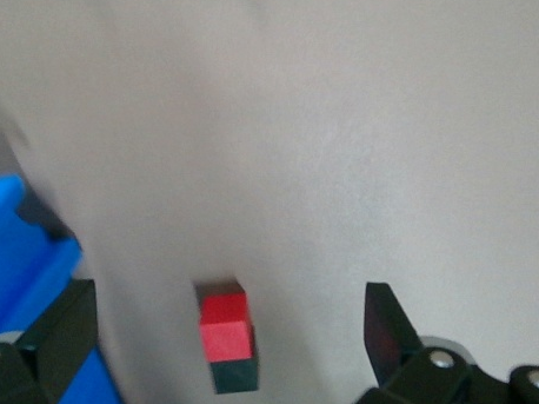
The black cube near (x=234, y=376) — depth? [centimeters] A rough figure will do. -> Close to 33 centimeters.
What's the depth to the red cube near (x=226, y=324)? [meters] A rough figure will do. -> The camera is 0.31 meters from the red cube near (x=226, y=324).
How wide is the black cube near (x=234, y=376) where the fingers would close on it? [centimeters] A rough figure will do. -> Something like 3 centimeters.
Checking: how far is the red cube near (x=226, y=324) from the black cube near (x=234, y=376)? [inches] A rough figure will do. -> Somewhere around 2 inches.
